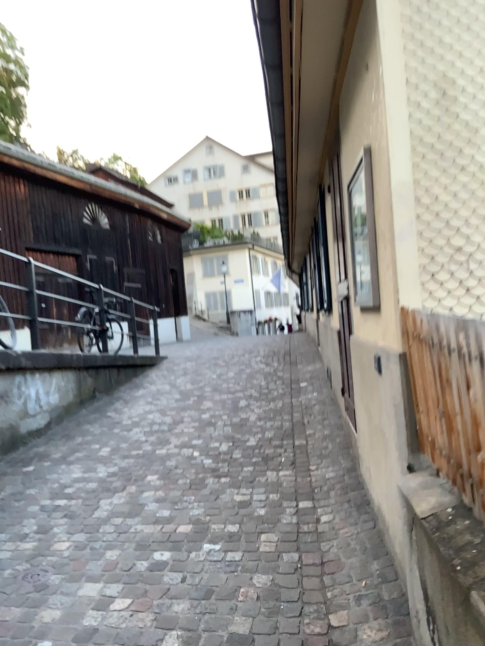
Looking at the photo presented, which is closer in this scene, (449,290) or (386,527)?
(449,290)

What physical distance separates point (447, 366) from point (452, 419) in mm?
161

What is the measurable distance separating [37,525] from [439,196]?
113 inches

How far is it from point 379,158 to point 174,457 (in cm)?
296

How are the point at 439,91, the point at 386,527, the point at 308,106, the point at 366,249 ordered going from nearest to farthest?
1. the point at 439,91
2. the point at 386,527
3. the point at 366,249
4. the point at 308,106

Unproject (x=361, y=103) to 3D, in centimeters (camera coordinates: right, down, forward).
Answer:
(56, -99, 253)

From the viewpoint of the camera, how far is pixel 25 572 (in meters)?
2.70

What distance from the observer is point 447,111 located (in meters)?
1.97

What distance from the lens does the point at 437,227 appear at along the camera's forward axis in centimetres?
199

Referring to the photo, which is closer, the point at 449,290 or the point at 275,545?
the point at 449,290

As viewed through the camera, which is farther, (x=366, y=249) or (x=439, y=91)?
(x=366, y=249)

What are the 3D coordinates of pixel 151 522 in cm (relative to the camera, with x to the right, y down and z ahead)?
(-52, 121, 316)

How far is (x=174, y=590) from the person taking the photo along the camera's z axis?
2.46 metres

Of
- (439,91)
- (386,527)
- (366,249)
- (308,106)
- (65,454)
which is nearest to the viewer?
(439,91)

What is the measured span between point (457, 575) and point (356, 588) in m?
1.17

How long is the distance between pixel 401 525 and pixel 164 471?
242 centimetres

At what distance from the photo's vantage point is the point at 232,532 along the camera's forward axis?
116 inches

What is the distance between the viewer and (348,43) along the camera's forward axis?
9.21 feet

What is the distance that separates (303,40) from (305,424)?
325 centimetres

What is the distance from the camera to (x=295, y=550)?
2705 millimetres

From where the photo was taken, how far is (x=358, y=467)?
3.50 metres

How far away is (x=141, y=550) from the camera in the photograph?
284 centimetres

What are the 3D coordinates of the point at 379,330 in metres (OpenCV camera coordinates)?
(0.67, 0.07, 2.62)
